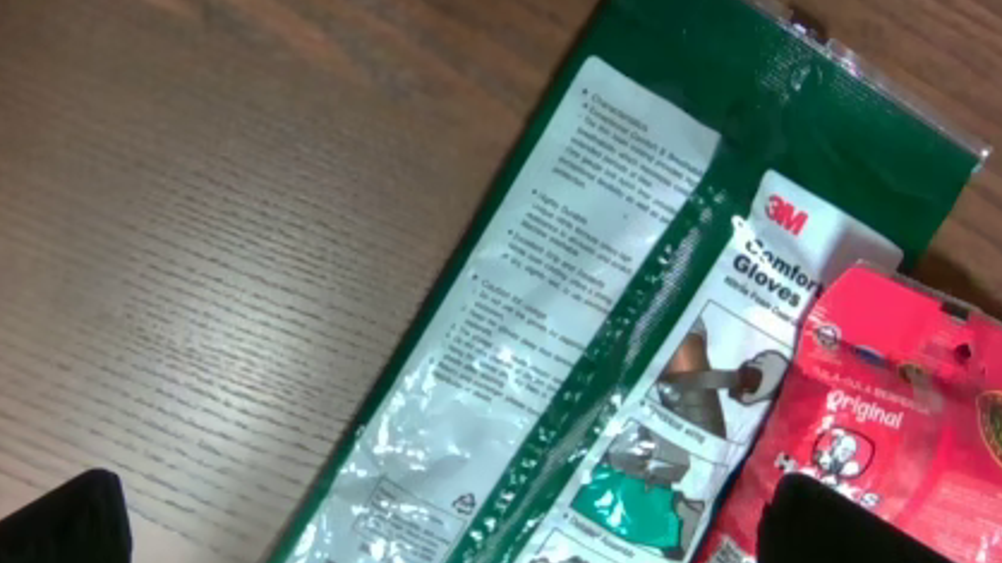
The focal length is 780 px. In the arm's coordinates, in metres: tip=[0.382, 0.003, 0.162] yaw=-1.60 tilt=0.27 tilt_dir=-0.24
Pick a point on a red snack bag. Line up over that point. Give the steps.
Red snack bag: pixel (931, 415)
Where the gripper would land: (407, 243)
Offset right in the image ≈ 0.169 m
Offset up in the image ≈ -0.050 m
Image right, in the arm's axes = (cos(yaw), sin(yaw)) = (cos(-1.60), sin(-1.60)) = (-0.029, -1.000)
Image up, in the arm's axes = (-sin(yaw), cos(yaw)) = (1.000, -0.029)
Move = offset right · image right + offset up · image up = 0.169 · (-0.029, -1.000) + (-0.050) · (1.000, -0.029) = (-0.055, -0.168) m
Target = tip + move = (0.382, 0.003) + (-0.055, -0.168) = (0.327, -0.165) m
Length of the move = √((-0.055)² + (-0.168)²) = 0.177 m
Lined up before the move (within 0.02 m)? 0.177 ≥ 0.02, so no
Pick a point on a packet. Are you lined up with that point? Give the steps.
Packet: pixel (725, 168)
Where the gripper would land: (407, 243)
Offset right in the image ≈ 0.102 m
Offset up in the image ≈ 0.027 m
Image right, in the arm's axes = (cos(yaw), sin(yaw)) = (cos(-1.60), sin(-1.60)) = (-0.029, -1.000)
Image up, in the arm's axes = (-sin(yaw), cos(yaw)) = (1.000, -0.029)
Move = offset right · image right + offset up · image up = 0.102 · (-0.029, -1.000) + 0.027 · (1.000, -0.029) = (0.024, -0.103) m
Target = tip + move = (0.382, 0.003) + (0.024, -0.103) = (0.406, -0.100) m
Length of the move = √(0.024² + (-0.103)²) = 0.106 m
Lined up (within 0.02 m)? 0.106 ≥ 0.02, so no
